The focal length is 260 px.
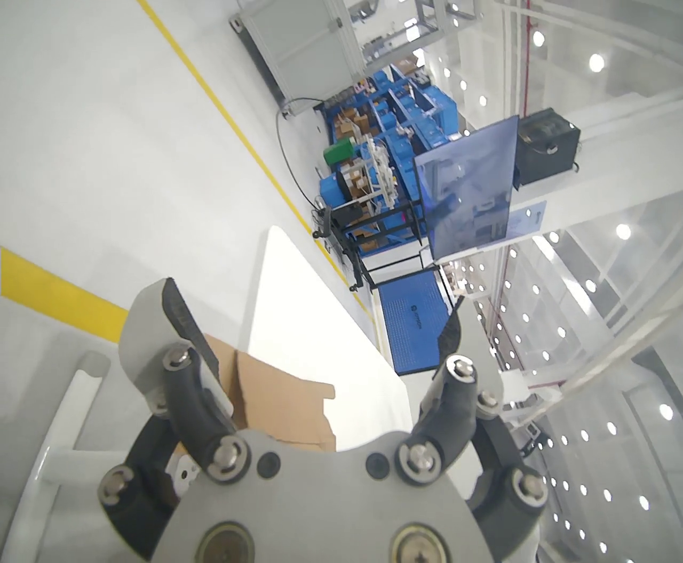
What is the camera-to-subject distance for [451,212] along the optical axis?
7.873 feet

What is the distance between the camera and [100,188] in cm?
73.4

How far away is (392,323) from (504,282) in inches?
137.93

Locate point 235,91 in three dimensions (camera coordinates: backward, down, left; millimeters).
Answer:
(-1753, -1382, 644)

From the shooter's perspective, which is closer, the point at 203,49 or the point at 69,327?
the point at 69,327

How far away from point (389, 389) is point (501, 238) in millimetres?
2720

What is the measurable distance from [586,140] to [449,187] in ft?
8.26

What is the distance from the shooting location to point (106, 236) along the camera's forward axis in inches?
28.25

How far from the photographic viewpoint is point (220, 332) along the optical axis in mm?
1034

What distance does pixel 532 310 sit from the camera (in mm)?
5194

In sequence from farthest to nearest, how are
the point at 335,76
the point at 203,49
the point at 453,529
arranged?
1. the point at 335,76
2. the point at 203,49
3. the point at 453,529

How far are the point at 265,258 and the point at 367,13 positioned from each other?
4075 millimetres

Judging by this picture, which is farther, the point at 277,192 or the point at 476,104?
the point at 476,104

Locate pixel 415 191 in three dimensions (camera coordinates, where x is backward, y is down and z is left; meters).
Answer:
(-2.872, -1.073, -1.012)

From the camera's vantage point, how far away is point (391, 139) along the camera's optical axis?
3.55 meters

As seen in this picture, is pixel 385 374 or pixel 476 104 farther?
pixel 476 104

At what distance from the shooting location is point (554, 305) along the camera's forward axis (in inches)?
183.72

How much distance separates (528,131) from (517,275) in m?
3.49

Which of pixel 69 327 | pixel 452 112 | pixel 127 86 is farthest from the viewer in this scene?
pixel 452 112

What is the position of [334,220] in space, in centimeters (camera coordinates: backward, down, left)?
(-261.6, -67.2, -8.8)

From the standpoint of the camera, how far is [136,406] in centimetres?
65.2

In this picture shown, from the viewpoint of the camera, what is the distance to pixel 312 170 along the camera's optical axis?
10.074 ft

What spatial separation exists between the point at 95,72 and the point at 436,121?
13.569ft
